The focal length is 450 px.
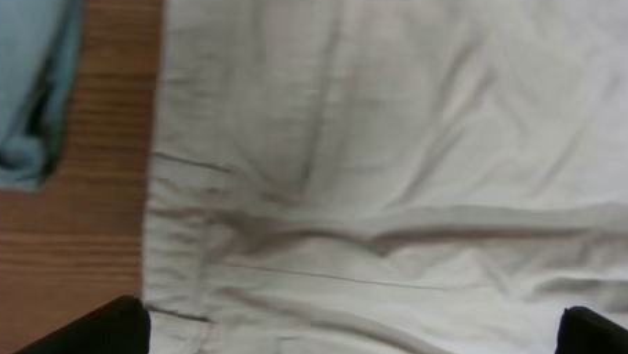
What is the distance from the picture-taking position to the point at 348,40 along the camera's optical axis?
269 millimetres

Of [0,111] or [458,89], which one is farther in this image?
[458,89]

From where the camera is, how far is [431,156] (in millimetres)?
287

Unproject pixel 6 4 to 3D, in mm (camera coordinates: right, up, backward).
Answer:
(-150, 84, -230)

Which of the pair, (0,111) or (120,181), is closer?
(0,111)

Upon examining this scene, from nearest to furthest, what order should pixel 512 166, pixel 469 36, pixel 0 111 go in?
pixel 0 111
pixel 469 36
pixel 512 166

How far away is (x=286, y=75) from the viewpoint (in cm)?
27.6

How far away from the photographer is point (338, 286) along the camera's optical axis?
31.5cm

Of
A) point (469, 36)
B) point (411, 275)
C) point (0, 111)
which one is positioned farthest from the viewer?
point (411, 275)

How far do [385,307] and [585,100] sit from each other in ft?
0.64

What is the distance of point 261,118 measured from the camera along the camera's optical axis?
28.3 centimetres

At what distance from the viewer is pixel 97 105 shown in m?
0.28

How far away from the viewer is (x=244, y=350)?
33.0 centimetres

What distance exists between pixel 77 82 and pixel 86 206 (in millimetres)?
79

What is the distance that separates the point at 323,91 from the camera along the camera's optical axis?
0.28 metres

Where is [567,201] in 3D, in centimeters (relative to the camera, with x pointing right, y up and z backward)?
(17.5, -1.7, -29.3)

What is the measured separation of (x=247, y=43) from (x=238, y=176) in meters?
0.08

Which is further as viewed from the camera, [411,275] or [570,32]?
[411,275]

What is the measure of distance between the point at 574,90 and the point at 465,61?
0.247 ft

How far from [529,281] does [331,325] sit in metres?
0.14

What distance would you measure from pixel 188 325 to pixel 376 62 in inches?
8.68

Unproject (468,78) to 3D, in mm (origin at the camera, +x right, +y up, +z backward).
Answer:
(97, 62, -272)

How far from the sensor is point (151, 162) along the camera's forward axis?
293mm
